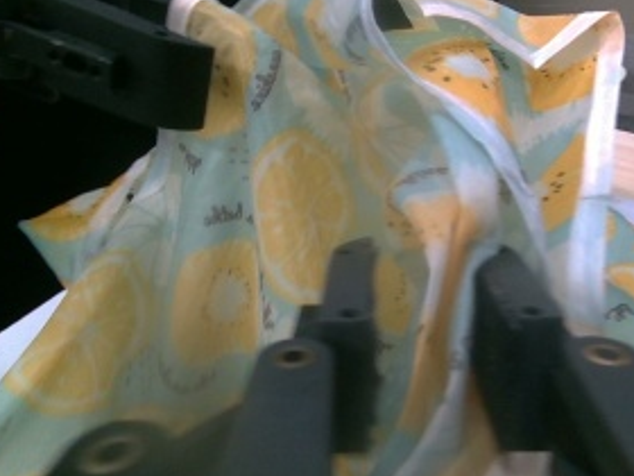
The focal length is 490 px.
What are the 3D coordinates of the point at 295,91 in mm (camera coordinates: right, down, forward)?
(-5, -40, 137)

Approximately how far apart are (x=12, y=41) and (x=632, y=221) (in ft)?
1.165

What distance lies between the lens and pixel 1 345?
49.2 centimetres

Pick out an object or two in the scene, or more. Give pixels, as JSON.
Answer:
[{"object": "bag", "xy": [268, 216]}]

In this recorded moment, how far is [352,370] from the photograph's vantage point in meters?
0.073

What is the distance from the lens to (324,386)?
62 mm

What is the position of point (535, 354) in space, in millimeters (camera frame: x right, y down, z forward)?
(32, 17, 69)

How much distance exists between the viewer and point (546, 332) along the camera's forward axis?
69mm

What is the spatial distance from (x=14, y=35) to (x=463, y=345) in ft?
0.334

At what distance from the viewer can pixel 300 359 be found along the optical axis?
68 millimetres

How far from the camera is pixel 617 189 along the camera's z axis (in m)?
0.373

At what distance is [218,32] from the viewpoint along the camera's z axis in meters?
0.130

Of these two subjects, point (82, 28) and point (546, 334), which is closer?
point (546, 334)

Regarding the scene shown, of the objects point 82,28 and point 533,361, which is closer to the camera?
point 533,361

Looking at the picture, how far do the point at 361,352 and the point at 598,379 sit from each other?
0.107 feet

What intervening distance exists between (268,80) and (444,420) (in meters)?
0.097

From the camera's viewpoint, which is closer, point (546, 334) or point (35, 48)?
point (546, 334)

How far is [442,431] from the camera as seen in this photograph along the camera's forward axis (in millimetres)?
84
